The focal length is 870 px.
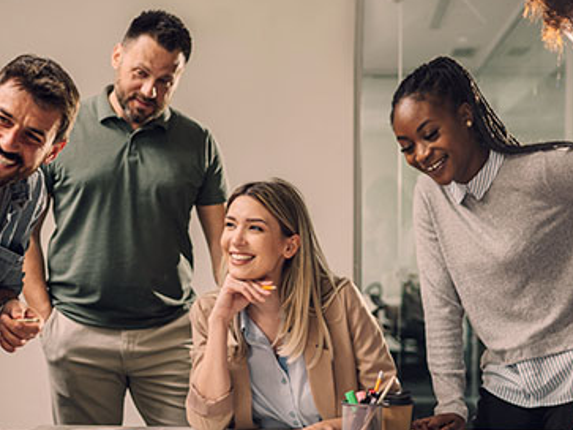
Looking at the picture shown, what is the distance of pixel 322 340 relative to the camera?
206 cm

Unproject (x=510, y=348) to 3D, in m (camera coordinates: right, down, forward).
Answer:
(0.53, 0.32, 2.08)

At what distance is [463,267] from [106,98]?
130cm

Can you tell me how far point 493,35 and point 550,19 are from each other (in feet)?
6.32

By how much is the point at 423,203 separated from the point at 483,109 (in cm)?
28

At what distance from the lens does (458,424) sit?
1.90 meters

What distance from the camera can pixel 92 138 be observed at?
2.77 m

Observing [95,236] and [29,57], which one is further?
[95,236]

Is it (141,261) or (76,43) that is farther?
(76,43)

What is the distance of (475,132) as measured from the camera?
225 centimetres

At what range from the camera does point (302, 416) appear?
6.64 feet

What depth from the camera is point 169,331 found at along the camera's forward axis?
9.04 ft

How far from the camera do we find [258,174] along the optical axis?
3856mm

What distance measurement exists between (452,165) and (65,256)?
4.16 ft

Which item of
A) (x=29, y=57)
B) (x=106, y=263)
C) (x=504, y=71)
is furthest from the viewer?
(x=504, y=71)

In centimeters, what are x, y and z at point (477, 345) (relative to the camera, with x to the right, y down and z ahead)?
(77, 53, 356)

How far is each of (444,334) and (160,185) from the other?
1.06m

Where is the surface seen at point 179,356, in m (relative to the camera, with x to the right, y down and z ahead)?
(-0.35, 0.45, 2.76)

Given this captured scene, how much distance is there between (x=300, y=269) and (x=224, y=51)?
1979 mm

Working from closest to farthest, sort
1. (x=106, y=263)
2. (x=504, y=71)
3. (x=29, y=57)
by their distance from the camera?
1. (x=29, y=57)
2. (x=106, y=263)
3. (x=504, y=71)

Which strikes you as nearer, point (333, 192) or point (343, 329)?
point (343, 329)

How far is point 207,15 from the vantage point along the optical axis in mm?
3908

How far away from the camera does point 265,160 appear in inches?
152
